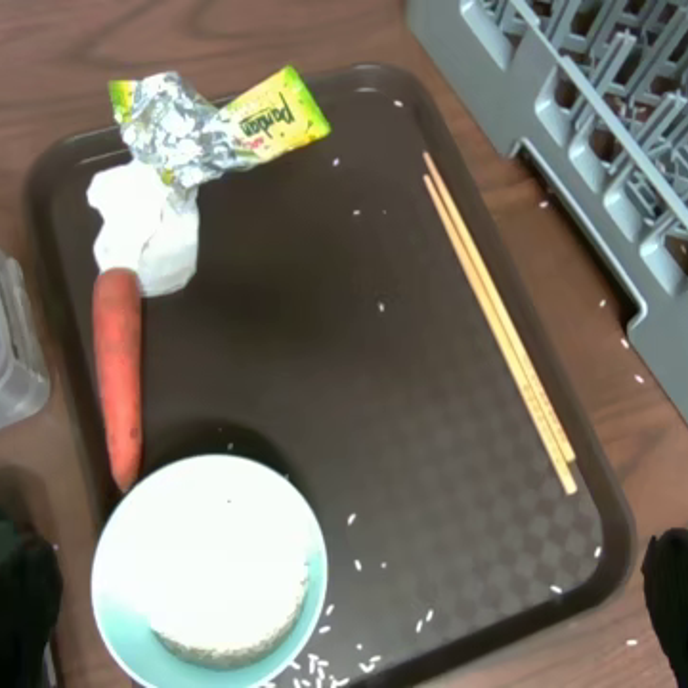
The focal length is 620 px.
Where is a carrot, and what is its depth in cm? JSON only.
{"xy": [117, 299], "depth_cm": 38.2}
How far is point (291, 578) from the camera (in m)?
0.344
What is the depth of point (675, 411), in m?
0.414
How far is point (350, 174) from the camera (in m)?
0.451
